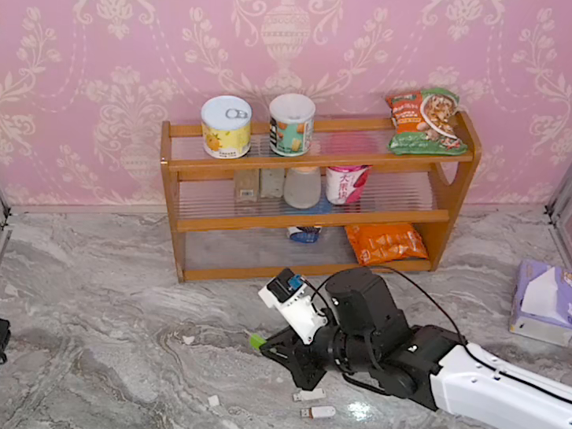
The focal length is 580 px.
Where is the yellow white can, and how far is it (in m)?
(226, 120), 0.866 m
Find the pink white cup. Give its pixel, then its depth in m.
(346, 185), 0.984 m
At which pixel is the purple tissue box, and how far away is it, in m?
(546, 307), 0.998 m
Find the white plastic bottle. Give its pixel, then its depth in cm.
(302, 184), 100.7 cm
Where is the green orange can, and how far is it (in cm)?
(291, 114), 86.2 cm
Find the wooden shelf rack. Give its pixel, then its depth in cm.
(354, 202), 99.5 cm
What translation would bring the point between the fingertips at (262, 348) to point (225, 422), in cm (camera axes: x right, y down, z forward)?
-5.6, 13.4, 10.9
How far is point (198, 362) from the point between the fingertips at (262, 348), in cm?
21.1
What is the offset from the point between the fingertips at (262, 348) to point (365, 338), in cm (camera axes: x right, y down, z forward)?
11.0, -3.7, -17.7
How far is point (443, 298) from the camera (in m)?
1.09
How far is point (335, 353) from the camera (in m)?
0.71
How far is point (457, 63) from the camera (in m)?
1.00
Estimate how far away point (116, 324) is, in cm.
104.8
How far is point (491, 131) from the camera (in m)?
1.11
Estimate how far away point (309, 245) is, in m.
1.16
